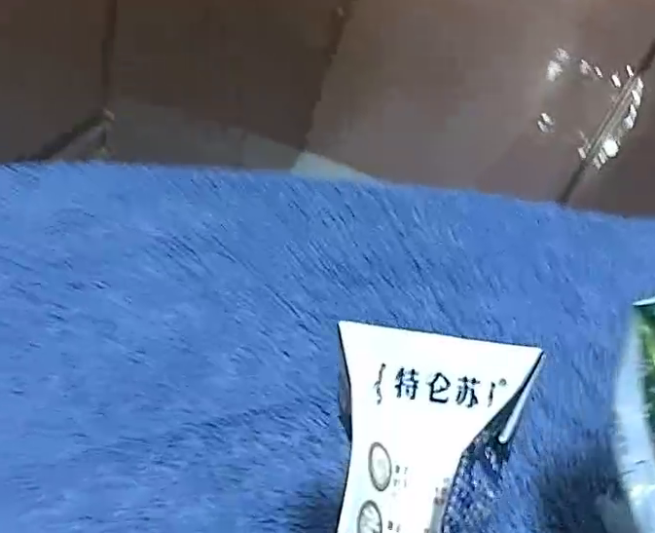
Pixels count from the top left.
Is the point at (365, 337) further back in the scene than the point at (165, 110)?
no
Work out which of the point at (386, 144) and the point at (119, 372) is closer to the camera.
point at (119, 372)
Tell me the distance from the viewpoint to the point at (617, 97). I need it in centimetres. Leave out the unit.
84.3
